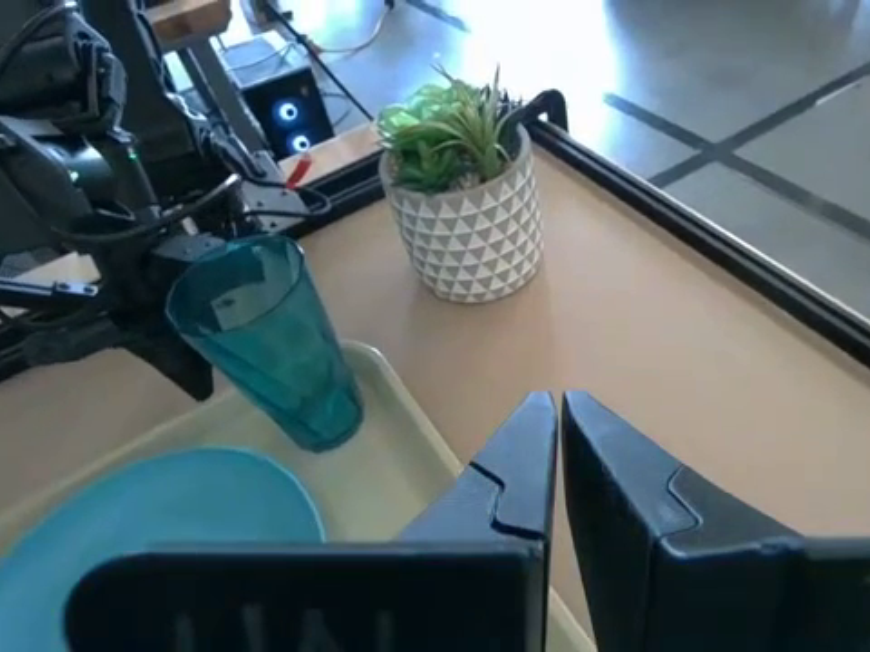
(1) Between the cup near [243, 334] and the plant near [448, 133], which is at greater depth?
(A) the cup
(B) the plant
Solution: B
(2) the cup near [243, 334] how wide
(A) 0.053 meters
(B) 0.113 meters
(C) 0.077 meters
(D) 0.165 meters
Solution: C
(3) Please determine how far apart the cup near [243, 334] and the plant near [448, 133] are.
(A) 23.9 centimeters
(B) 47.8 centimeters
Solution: A
